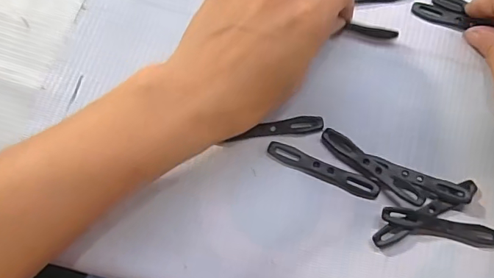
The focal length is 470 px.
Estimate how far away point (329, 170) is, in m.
0.27
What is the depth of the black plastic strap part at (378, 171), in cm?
27.1
